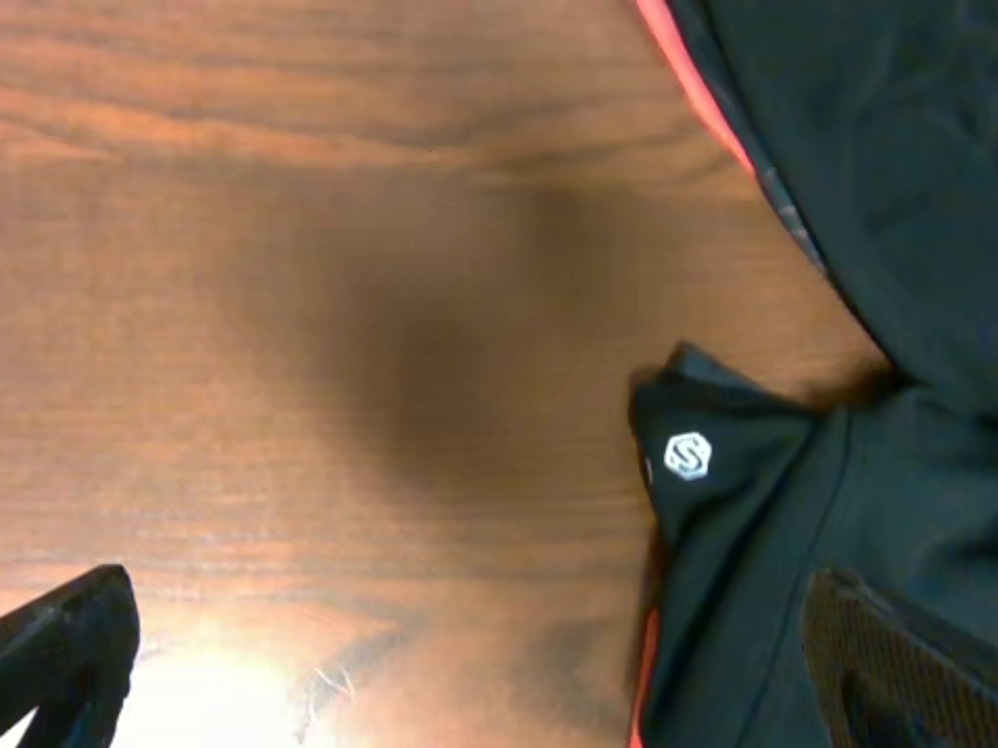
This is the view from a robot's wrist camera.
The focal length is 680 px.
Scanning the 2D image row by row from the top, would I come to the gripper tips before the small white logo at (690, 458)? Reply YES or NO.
NO
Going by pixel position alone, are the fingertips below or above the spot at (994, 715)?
Above
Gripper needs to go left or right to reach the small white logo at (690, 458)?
Right
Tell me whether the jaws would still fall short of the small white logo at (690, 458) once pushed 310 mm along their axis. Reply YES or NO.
NO
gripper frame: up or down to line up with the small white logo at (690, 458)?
Down
